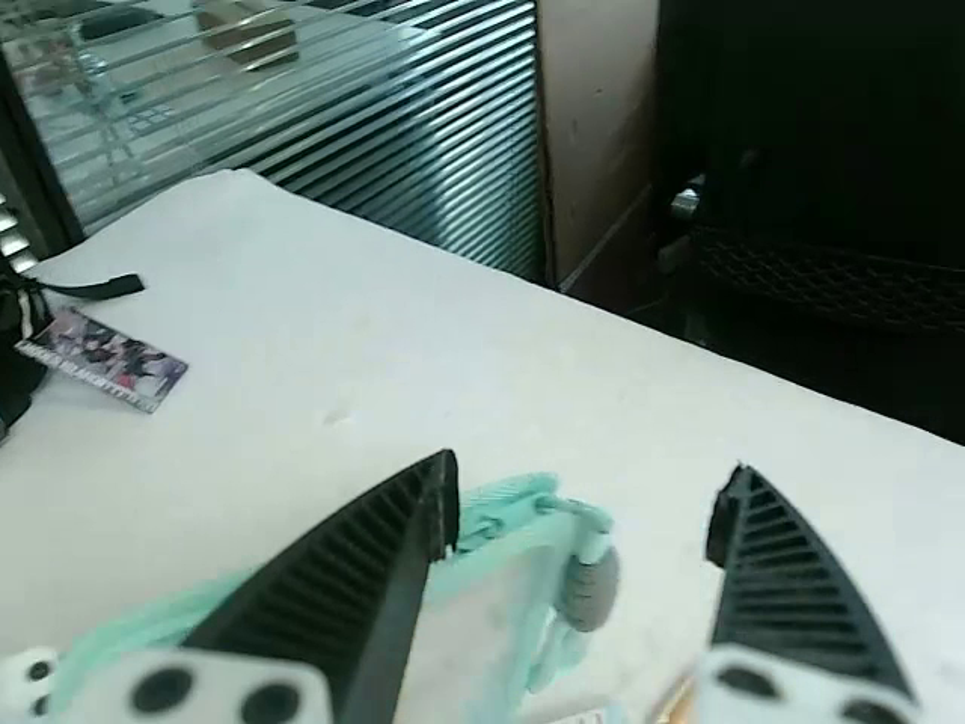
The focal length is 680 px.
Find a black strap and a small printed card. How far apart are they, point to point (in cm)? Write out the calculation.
Black strap: pixel (83, 288), depth ≈ 55.8 cm
Small printed card: pixel (106, 364), depth ≈ 48.3 cm
Offset across the image ≈ 8.7 cm
Depth offset = 55.8 - 48.3 = 7.5 cm
Distance = √(offset across the image² + depth offset²) = √(8.7² + 7.5²) = 11.5 cm
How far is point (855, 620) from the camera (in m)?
0.085
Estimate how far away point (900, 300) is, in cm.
72.0
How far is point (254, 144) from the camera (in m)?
0.789
